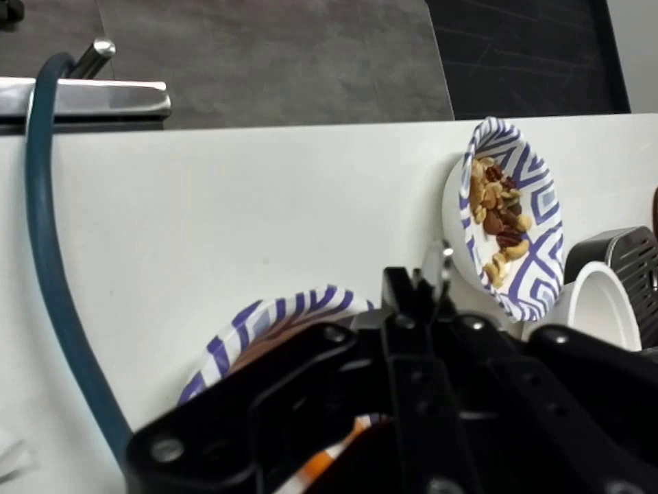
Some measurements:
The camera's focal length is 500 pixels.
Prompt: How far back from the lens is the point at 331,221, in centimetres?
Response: 28.6 cm.

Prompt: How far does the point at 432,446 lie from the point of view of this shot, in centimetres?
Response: 7.7 cm.

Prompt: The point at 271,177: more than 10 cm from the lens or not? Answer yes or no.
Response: Yes.

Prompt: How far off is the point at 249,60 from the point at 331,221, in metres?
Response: 1.204 m.

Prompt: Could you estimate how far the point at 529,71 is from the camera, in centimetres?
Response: 259.3 cm.

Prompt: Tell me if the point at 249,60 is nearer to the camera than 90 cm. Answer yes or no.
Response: No.

